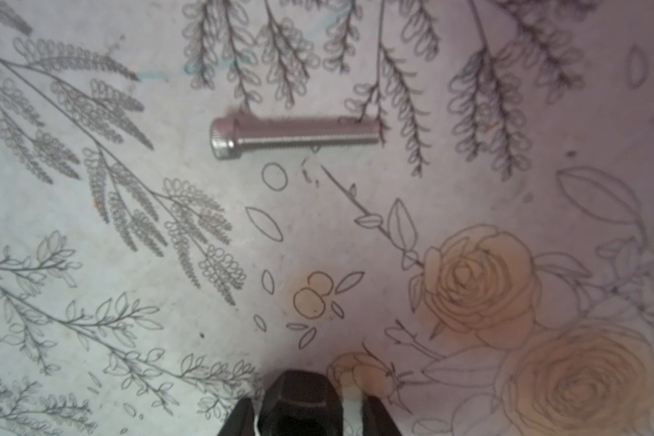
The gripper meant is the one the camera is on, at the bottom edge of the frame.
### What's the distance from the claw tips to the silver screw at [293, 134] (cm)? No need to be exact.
roughly 7 centimetres

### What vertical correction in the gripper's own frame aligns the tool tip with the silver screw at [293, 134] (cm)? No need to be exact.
up by 7 centimetres

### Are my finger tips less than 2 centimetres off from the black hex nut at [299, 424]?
yes

